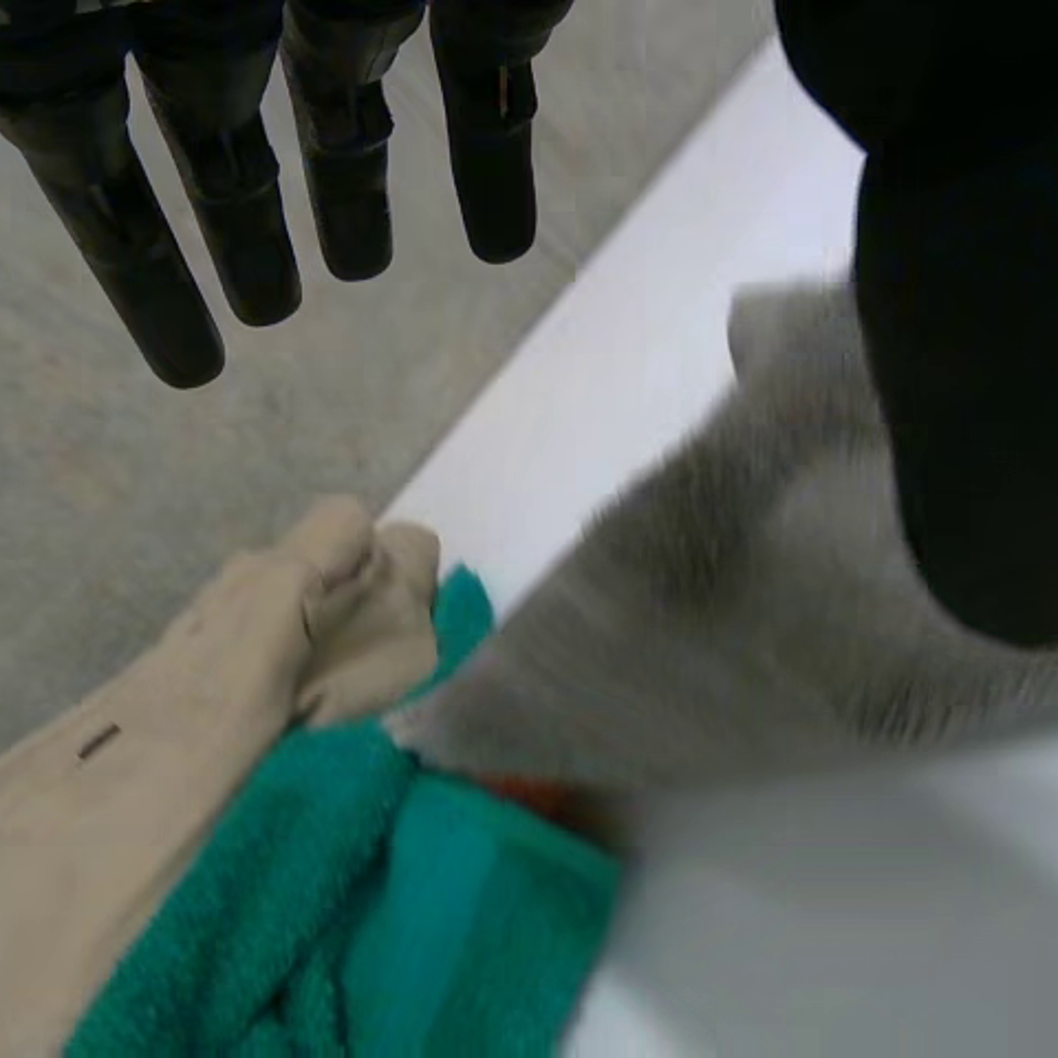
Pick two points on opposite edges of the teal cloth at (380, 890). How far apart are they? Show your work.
Physical size ≈ 10.3 cm
Endpoints: (173, 890), (613, 890)
Size in pixels = 613 - 173 = 440 px
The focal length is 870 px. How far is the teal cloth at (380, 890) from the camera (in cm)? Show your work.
Distance from the camera = focal length × physical size / size in pixels = 870 × 10.3 / 440 = 20.4 cm
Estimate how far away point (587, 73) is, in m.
0.570
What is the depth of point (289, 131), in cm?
49.9
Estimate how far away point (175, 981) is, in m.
0.186
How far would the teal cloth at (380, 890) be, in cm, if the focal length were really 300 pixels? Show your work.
Distance from the camera = focal length × physical size / size in pixels = 300 × 10.3 / 440 = 7.0 cm
